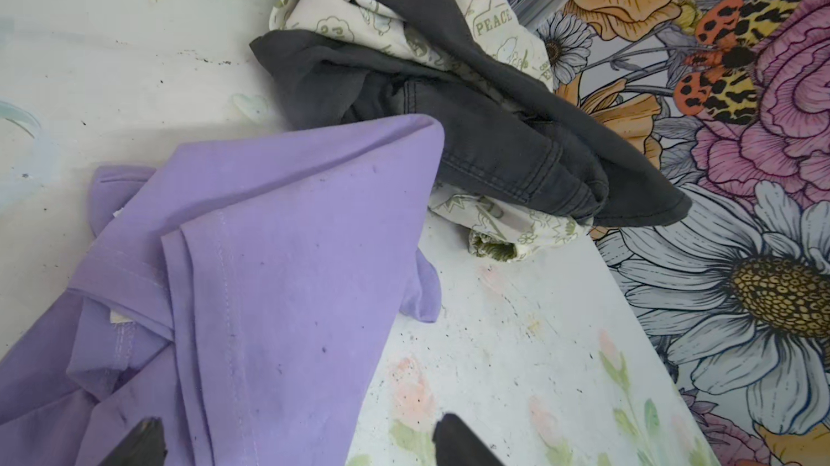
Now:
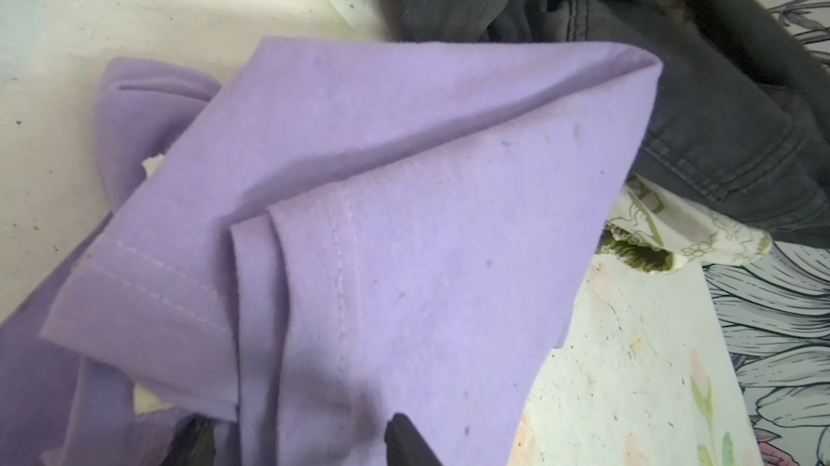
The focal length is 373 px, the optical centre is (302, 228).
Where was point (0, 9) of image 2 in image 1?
[34, 149]
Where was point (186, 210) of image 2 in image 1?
[134, 233]
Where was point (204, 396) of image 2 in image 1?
[150, 318]
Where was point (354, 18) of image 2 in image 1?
[259, 118]
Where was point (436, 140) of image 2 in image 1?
[282, 185]
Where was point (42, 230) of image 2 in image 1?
[60, 267]
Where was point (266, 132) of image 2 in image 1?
[177, 192]
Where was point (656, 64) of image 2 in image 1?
[434, 124]
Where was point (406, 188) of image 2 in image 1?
[253, 210]
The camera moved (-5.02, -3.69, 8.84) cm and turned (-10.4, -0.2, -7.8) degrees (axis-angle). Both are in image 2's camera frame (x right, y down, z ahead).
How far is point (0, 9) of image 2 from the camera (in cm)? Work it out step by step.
Same point in image 1: (34, 149)
Lens distortion: small, but non-square pixels can throw off triangulation
Depth ≈ 12.8 cm
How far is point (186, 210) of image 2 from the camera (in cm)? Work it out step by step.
Same point in image 1: (134, 233)
Lens distortion: small
With the camera's turn undone = (134, 233) rotated by (10.4, 0.2, 7.8) degrees = (138, 142)
Shift in y = 142 - 210 = -68 px
Pixels from centre = 142 - 228 = -86 px
Depth = (focal length × move down - pixels from centre × move ahead) / shift = (373 × (-3.69) - (-86) × 8.84) / (-68) = (-1376.37 - (-760.24)) / (-68) = -616.13 / (-68) = 9.1 cm
